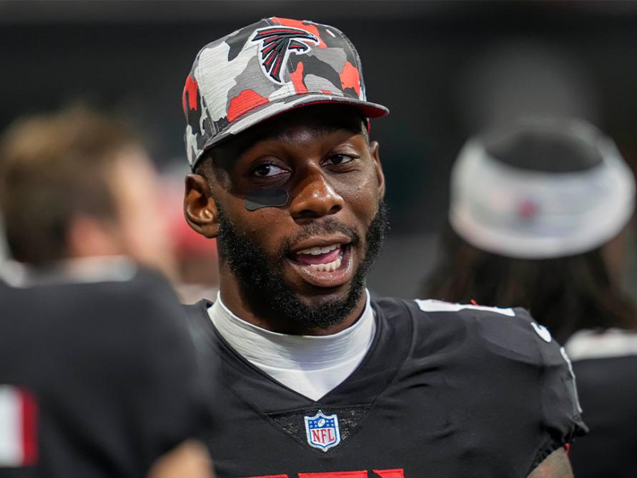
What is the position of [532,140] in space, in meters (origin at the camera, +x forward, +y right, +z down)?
(8.47, 0.70, -0.32)

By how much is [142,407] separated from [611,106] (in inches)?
886

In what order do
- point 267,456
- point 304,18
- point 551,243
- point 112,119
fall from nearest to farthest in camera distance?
point 267,456, point 551,243, point 112,119, point 304,18

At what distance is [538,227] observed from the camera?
26.6ft

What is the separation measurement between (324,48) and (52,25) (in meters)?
19.5

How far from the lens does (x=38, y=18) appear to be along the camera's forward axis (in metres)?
24.8

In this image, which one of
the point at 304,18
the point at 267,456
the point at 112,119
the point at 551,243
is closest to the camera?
the point at 267,456

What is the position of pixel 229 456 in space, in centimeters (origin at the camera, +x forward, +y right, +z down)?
(536, -18, 45)

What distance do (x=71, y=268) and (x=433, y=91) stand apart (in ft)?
57.1

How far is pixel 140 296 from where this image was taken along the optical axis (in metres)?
3.89

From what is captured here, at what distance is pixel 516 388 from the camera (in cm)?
569

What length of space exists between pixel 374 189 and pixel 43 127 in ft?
11.9

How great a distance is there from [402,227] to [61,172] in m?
15.3

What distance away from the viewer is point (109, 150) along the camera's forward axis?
9087mm

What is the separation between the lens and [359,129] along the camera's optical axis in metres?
5.69

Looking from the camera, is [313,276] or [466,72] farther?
[466,72]

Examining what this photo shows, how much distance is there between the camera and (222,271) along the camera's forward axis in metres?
5.83

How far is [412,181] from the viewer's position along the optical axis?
24.3 metres

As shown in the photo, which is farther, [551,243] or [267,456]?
[551,243]

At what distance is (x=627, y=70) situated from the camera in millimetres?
25840

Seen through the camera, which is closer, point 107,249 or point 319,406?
point 319,406

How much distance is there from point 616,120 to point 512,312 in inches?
790

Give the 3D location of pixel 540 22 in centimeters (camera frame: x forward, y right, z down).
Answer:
(2510, 215, -210)
